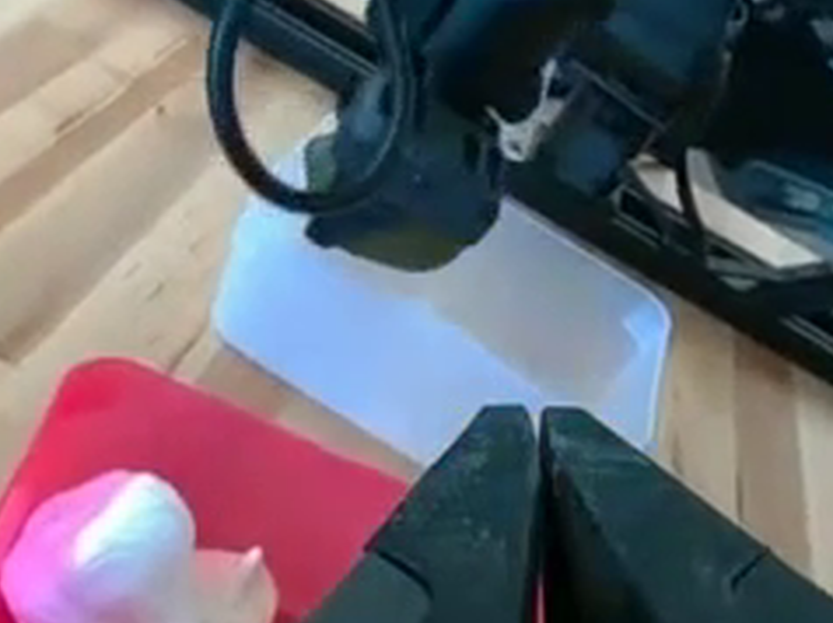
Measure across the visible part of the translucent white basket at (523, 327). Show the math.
Physical span ~ 20.4 cm
Edge pixels: (218, 330), (666, 337)
Apparent span = sqrt((666 - 218)**2 + (337 - 330)**2) = 448 px
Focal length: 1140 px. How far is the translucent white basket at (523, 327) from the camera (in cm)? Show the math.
Depth = focal length * physical span / apparent span = 1140 * 20.4 / 448 = 51.9 cm
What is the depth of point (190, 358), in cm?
45.6
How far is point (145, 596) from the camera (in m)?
0.315
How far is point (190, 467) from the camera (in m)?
0.351
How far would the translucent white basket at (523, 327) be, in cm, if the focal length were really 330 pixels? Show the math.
Depth = focal length * physical span / apparent span = 330 * 20.4 / 448 = 15.0 cm
